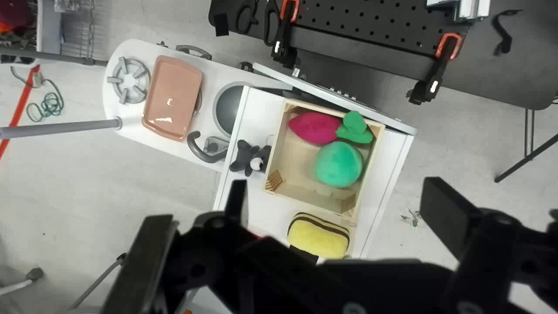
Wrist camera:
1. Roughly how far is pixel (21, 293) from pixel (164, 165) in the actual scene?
The distance is about 1.35 metres.
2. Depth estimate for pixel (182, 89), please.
Approximately 0.92 metres.
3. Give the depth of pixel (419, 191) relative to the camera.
Close to 1.20 metres.
